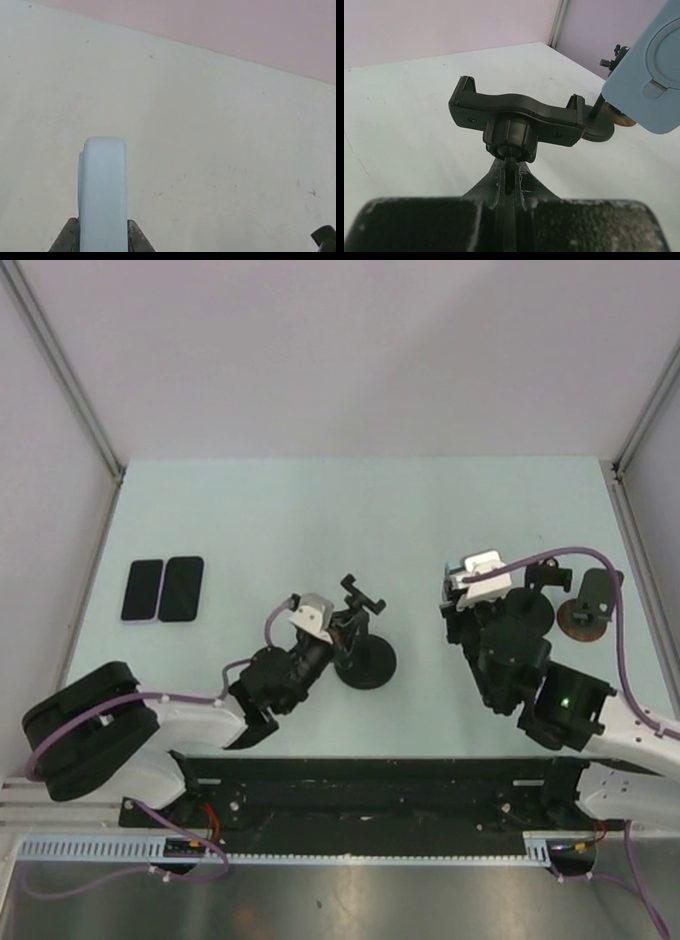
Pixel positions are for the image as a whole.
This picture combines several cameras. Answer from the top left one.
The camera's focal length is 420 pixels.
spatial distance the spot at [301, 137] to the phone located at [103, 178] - 0.554 meters.
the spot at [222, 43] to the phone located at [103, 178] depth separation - 0.601 meters.
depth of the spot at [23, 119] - 0.530 meters.
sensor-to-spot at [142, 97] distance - 0.611 meters.
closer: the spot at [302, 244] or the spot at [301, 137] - The spot at [302, 244].
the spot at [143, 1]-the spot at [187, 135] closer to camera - The spot at [187, 135].
